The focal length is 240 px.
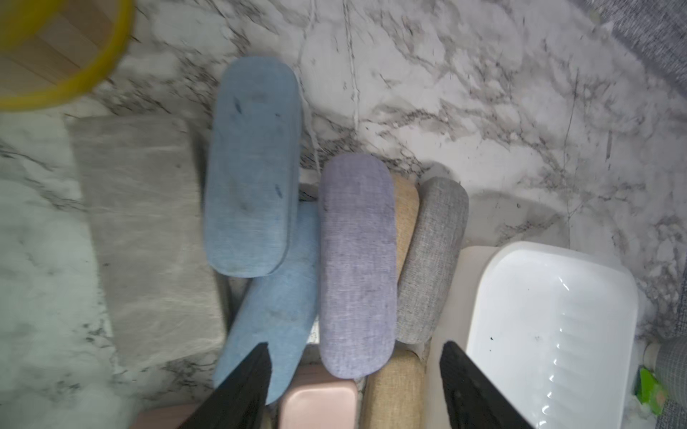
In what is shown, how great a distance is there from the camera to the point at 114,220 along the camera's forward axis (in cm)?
15.5

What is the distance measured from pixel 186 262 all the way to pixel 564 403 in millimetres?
473

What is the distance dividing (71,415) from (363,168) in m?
0.275

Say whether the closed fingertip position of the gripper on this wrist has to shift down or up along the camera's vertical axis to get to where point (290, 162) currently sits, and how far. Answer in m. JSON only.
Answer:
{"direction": "up", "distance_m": 0.089}

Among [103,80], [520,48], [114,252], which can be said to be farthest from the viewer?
[520,48]

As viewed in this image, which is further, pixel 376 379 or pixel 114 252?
pixel 376 379

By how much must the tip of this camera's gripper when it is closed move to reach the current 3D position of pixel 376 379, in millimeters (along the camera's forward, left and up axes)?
(131, -25, -92)

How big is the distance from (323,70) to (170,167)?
15.0cm

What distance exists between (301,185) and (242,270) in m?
0.091

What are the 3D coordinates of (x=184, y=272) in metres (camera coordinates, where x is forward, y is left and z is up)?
(0.168, 0.116, -0.036)

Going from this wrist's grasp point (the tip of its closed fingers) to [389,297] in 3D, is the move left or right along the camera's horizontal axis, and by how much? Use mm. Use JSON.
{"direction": "right", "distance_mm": 30}

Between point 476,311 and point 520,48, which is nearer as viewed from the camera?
point 476,311

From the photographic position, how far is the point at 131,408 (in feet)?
0.619

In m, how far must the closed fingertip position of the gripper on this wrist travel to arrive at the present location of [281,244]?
0.094

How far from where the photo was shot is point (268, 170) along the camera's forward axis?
6.69 inches

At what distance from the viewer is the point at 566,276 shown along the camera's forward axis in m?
0.326

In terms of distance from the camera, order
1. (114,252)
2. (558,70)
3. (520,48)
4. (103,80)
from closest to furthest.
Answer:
(114,252) < (103,80) < (520,48) < (558,70)

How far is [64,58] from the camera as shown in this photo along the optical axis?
0.483 feet

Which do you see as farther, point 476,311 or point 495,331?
point 495,331

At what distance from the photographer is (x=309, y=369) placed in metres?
0.227

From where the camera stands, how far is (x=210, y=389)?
0.676 ft

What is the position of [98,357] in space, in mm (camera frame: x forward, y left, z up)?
(181, 190, -99)

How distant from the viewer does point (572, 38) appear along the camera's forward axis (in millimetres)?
322

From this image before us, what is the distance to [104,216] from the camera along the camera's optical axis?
6.04 inches

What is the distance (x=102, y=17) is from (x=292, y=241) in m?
0.182

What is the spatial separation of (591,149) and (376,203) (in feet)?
1.235

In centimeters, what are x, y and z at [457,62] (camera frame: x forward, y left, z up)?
(26.8, -12.0, 16.3)
